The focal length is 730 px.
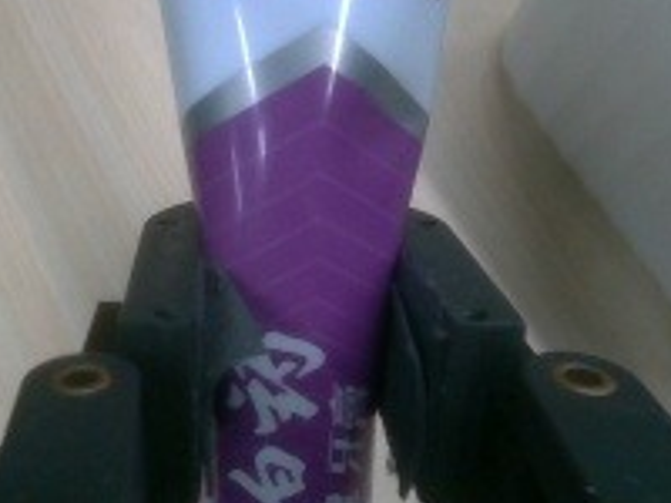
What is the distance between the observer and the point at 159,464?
0.073 meters

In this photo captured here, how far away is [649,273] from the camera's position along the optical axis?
214mm

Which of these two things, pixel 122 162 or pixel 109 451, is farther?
pixel 122 162

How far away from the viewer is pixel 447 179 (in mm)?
213

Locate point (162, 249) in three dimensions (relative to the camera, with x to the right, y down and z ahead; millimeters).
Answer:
(-20, 0, 83)

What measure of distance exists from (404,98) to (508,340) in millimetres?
26

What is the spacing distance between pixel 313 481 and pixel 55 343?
12.3cm

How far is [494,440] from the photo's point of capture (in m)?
0.077

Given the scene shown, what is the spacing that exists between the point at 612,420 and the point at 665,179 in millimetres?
133

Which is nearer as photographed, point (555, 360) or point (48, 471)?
point (48, 471)

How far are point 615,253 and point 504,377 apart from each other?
15.1cm

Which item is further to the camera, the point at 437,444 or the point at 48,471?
the point at 437,444

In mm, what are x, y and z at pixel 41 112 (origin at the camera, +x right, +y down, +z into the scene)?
(-86, -41, 203)

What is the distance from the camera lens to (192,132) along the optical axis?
0.078 metres

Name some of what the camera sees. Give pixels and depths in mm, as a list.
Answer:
- tube [300,62]: 72 mm

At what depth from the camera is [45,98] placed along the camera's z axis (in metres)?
0.204

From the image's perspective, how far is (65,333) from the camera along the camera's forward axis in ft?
0.619

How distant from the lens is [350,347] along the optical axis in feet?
0.274
